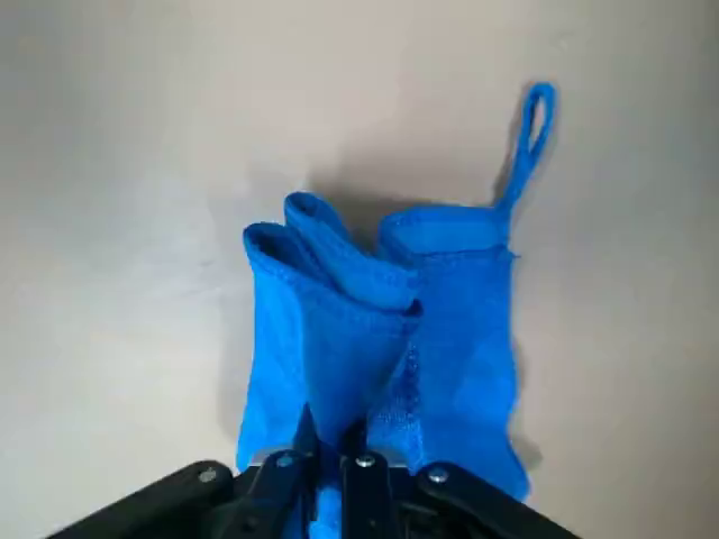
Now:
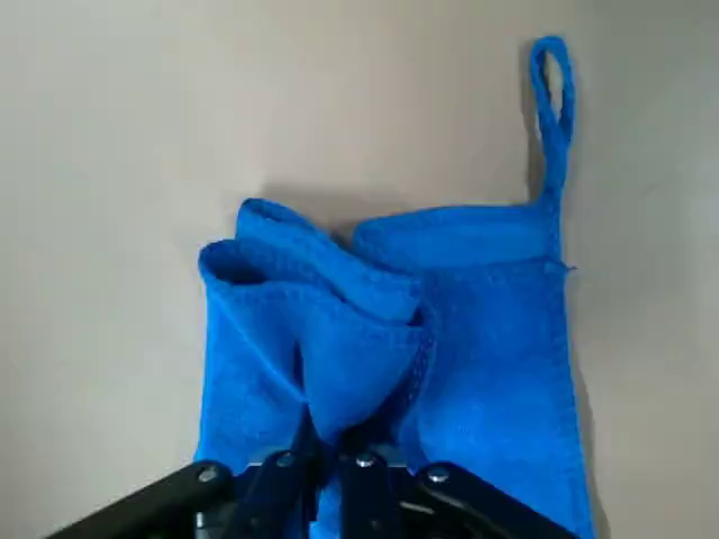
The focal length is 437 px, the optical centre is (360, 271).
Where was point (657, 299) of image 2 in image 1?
[197, 329]
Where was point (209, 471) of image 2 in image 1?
on the gripper
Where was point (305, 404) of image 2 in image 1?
moved
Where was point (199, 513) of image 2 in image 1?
on the gripper
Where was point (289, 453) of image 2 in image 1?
on the gripper
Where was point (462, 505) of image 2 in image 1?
on the gripper
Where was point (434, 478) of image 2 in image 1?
on the gripper
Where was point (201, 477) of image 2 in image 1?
on the gripper
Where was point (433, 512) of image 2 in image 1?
on the gripper
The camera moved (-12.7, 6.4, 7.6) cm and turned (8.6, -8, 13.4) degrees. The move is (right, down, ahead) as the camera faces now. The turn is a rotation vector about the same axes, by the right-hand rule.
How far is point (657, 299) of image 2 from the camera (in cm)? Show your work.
Match in image 1: (197, 329)
Lens distortion: small
With the camera's turn undone = (197, 329) rotated by (-8.6, 8, -13.4) degrees = (284, 423)
Shift in x = 284 − 657 = -373 px
Pixels from centre = 284 − 360 = -76 px
Depth = (focal length × move right − pixels from centre × move ahead) ÷ shift = (437 × (-12.7) − (-76) × 7.6) ÷ (-373) = (-5549.9 − (-577.6)) ÷ (-373) = -4972.3 ÷ (-373) = 13.3 cm
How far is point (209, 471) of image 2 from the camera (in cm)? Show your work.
Match in image 1: it moves with the camera, so can't triangulate
Estimated depth ≈ 10.3 cm
